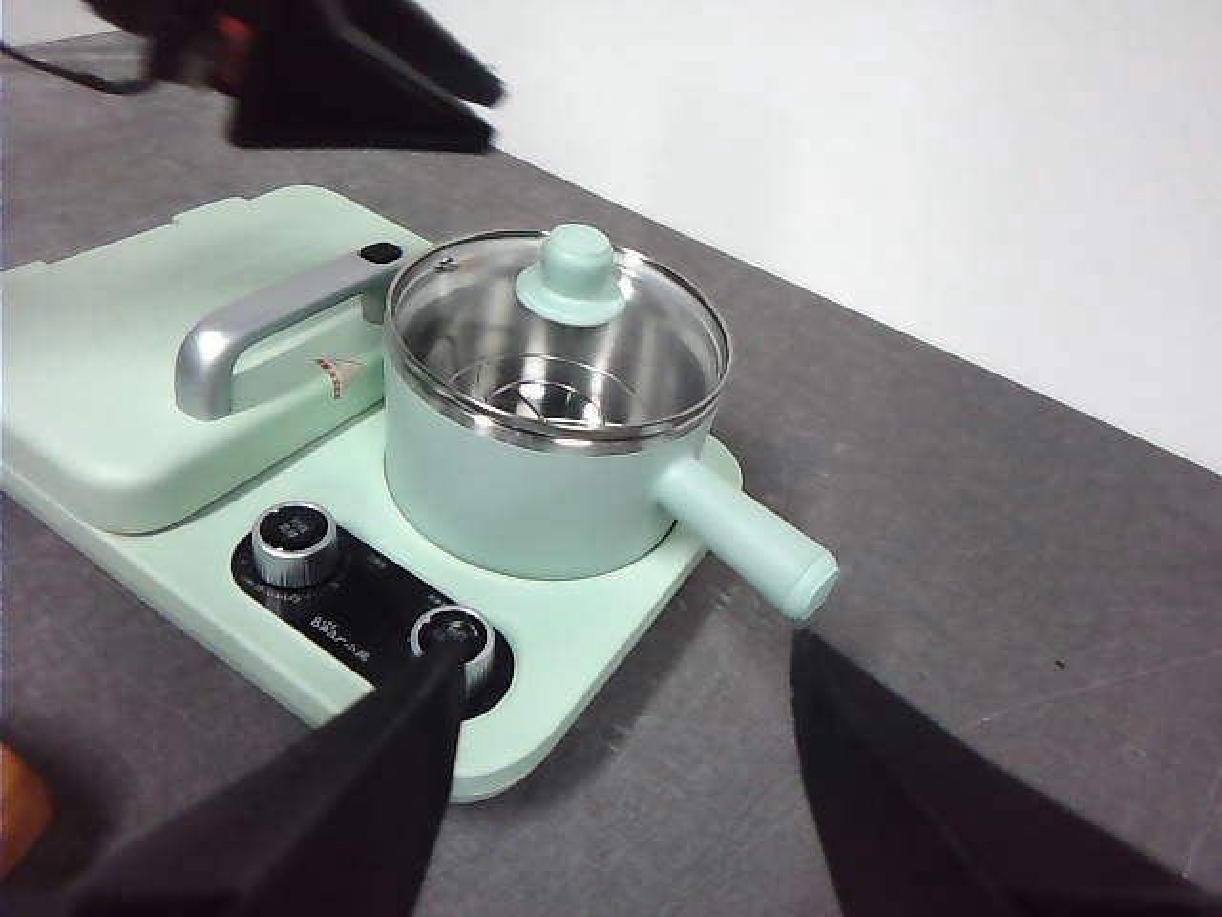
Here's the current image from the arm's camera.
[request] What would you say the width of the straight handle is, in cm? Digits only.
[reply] 3
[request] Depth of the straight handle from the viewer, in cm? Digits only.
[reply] 35
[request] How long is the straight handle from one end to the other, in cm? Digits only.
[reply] 8
